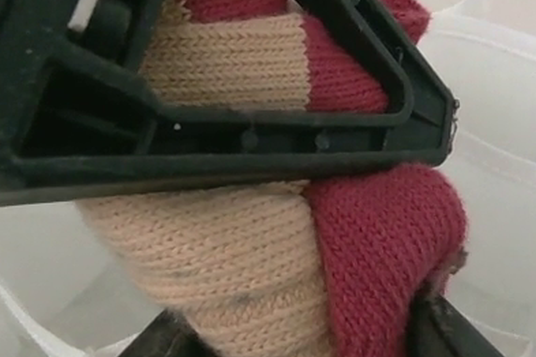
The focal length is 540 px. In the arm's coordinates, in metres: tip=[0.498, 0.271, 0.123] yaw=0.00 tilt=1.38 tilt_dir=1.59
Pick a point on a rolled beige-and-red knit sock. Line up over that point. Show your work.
Rolled beige-and-red knit sock: at (265, 259)
Spot straight below the gripper: (307, 311)
Offset right in the image ≈ -0.004 m
Offset up in the image ≈ -0.009 m (as if seen from straight overhead; perspective puts the point's pixel above the landing spot)
Image right, in the arm's axes = (cos(yaw), sin(yaw)) = (cos(0.00), sin(0.00)) = (1.000, 0.000)
Image up, in the arm's axes = (-sin(yaw), cos(yaw)) = (0.000, 1.000)
Move = offset right * image right + offset up * image up = -0.004 * (1.000, 0.000) + (-0.009) * (0.000, 1.000) = (-0.004, -0.009) m
Target = tip + move = (0.498, 0.271) + (-0.004, -0.009) = (0.494, 0.262) m
Distance to move = sqrt((-0.004)^2 + (-0.009)^2) = 0.010 m
Lined up to begin with (within 0.02 m)? 0.010 < 0.02, so yes
